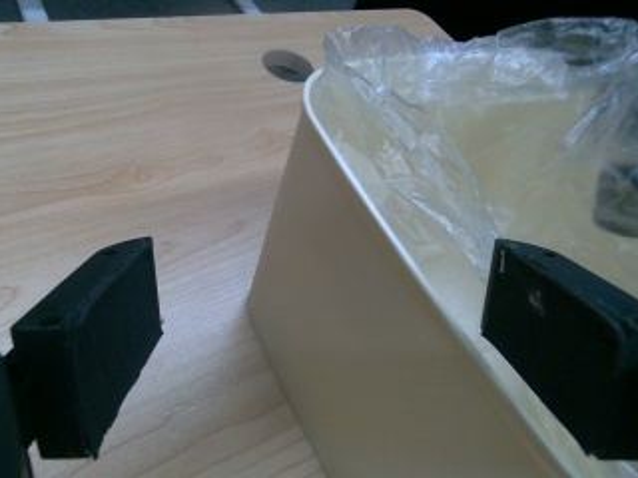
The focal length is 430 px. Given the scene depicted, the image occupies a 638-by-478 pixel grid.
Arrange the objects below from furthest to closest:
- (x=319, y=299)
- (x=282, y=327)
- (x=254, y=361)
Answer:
(x=254, y=361) > (x=282, y=327) > (x=319, y=299)

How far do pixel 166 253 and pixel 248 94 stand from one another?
0.567 ft

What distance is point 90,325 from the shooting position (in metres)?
0.06

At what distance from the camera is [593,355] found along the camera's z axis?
7.1 cm

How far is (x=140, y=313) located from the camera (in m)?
0.08

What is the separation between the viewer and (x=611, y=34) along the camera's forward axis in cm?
17.3

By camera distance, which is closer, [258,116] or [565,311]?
[565,311]

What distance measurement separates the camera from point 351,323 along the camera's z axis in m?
0.15

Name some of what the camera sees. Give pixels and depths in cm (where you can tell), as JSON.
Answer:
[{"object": "bag", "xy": [475, 130]}, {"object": "bin wall", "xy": [353, 327], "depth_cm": 15.0}]

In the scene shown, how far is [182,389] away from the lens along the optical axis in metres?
0.21

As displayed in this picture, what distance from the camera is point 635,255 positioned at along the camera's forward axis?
0.15m

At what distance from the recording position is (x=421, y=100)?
0.562ft

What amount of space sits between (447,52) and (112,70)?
0.27 metres

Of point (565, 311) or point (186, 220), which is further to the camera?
point (186, 220)

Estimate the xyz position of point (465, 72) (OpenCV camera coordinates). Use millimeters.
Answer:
(57, -66, 176)

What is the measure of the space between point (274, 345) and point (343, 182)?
0.12 m

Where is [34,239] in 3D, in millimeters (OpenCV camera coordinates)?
(-160, 1, 229)

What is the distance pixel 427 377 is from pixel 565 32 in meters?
0.15
